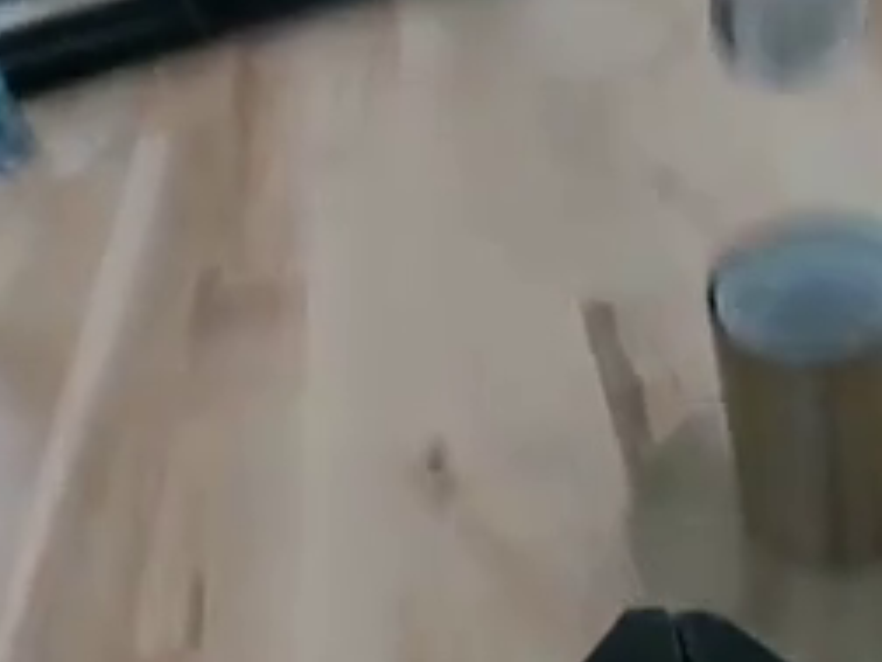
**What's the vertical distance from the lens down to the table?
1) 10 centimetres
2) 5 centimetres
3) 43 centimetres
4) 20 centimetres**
4) 20 centimetres

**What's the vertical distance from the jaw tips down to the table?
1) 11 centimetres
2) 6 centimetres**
1) 11 centimetres

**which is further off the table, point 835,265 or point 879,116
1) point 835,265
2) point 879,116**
1) point 835,265

